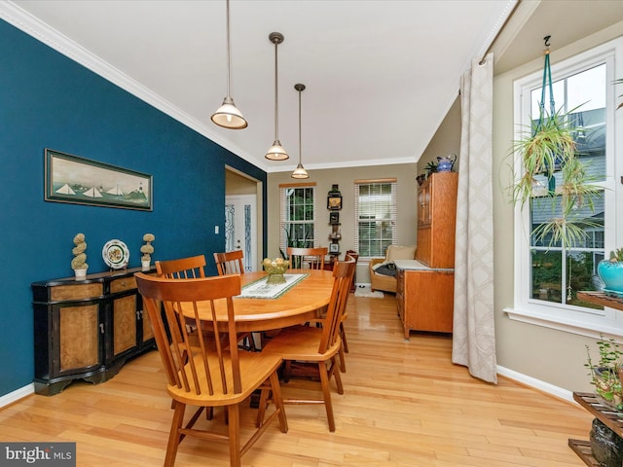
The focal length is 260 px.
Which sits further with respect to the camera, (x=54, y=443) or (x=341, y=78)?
(x=341, y=78)

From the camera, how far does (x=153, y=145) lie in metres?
2.91

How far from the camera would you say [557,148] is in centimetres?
160

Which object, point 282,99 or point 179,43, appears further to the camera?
point 282,99

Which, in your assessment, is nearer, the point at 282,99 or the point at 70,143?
the point at 70,143

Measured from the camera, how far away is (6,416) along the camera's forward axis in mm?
1649

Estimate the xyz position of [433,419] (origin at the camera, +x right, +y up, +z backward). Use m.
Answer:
(0.75, -1.15, -1.61)

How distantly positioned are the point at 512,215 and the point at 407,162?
3506 millimetres

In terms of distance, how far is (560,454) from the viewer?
1359mm

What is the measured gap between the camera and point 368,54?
2.24 m

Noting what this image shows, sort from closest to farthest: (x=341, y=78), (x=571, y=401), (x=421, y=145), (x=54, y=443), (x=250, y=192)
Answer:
1. (x=54, y=443)
2. (x=571, y=401)
3. (x=341, y=78)
4. (x=421, y=145)
5. (x=250, y=192)

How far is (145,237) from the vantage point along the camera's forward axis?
263 cm

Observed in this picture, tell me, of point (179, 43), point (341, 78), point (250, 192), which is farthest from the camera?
point (250, 192)

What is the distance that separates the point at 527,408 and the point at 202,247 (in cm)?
373

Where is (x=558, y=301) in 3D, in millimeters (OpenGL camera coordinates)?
(1787, -490, -1896)

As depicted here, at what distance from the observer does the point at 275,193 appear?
19.8 feet

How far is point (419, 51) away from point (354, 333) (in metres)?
2.82

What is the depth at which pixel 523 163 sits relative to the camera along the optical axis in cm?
197

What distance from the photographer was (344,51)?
7.20ft

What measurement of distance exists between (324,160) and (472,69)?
3438mm

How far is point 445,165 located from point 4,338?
3.88 meters

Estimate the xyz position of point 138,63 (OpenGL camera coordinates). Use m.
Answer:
(-1.57, 1.54, -2.38)

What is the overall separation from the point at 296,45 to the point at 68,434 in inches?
120
